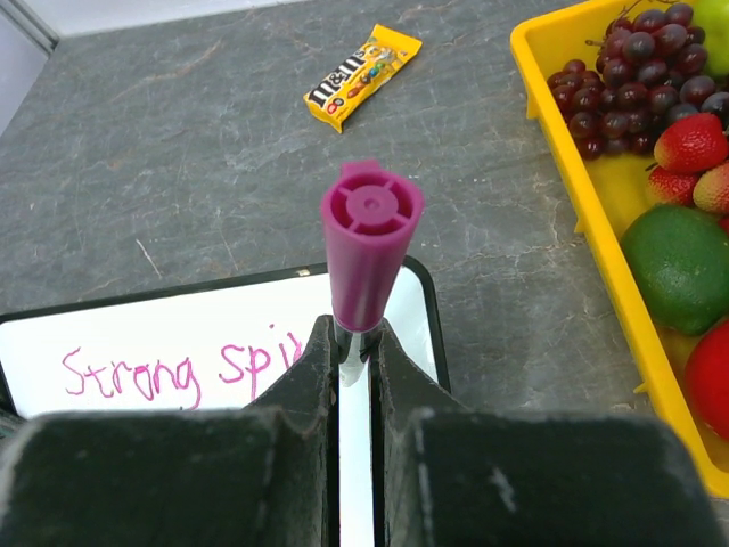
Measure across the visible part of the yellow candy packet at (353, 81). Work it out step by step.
True span: about 13.5 cm
Opposite edges: (318, 118), (401, 33)
Apparent span = sqrt((401 - 318)^2 + (118 - 33)^2) = 119 px
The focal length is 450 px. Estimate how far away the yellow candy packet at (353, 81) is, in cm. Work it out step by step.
Distance from the camera = focal length * true span / apparent span = 450 * 13.5 / 119 = 51.1 cm
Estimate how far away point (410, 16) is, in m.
0.520
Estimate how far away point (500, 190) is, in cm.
39.1
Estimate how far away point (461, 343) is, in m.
0.343
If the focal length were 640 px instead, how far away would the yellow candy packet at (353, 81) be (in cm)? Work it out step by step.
Distance from the camera = focal length * true span / apparent span = 640 * 13.5 / 119 = 72.6 cm
